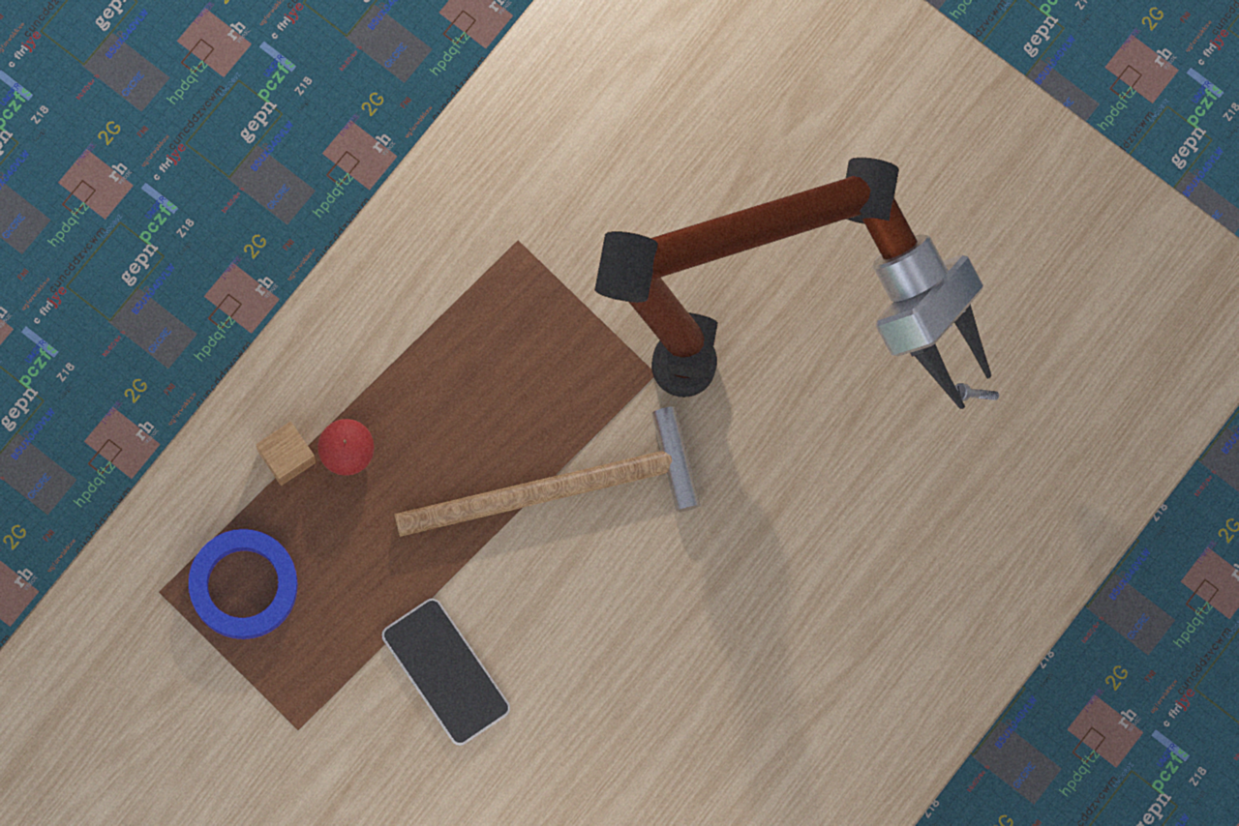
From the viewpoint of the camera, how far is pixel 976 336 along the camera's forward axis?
4540mm

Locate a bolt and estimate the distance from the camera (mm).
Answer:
(975, 393), 4511 mm

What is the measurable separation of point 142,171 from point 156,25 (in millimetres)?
188

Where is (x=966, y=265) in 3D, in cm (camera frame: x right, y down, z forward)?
(36.2, -15.4, 451.3)

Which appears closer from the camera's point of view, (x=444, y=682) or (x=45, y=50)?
(x=444, y=682)

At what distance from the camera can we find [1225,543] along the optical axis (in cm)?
531.2

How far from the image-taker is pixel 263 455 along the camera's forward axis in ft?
15.022

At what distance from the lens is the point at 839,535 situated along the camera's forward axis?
462.8 centimetres

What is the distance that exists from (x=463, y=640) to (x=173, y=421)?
84.4 centimetres

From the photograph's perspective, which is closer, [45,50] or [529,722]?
[529,722]

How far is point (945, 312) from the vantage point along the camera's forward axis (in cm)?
446.1

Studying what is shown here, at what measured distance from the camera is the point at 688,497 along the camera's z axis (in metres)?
4.603

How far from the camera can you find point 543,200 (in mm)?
4688

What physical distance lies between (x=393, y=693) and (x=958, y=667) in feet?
1.975

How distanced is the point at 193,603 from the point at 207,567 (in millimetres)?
41

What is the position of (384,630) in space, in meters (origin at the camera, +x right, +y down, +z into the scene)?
(-0.249, 0.230, 4.585)

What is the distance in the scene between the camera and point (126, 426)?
17.384ft
